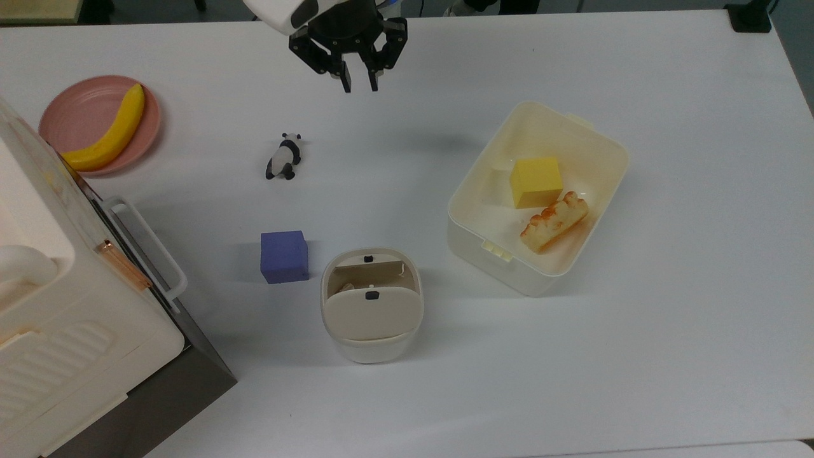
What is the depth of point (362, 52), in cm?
64.4
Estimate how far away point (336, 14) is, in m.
0.56
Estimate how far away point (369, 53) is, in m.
0.65
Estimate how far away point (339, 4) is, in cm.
55.5
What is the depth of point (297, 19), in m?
0.52
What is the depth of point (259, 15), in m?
0.53
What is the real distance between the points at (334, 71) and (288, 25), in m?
0.17
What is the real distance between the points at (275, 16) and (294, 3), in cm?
2.1
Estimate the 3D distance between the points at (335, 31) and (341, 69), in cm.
10.5
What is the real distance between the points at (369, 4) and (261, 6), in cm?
11.6
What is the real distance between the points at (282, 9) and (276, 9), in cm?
0.6
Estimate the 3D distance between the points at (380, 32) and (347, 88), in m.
0.11
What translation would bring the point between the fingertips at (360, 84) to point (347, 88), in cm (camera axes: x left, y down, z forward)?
1.6, 0.7, -1.0
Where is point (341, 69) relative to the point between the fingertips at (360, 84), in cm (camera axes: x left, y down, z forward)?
2.0, -0.8, -3.7
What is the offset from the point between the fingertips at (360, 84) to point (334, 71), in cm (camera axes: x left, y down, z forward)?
2.9, -0.4, -4.3
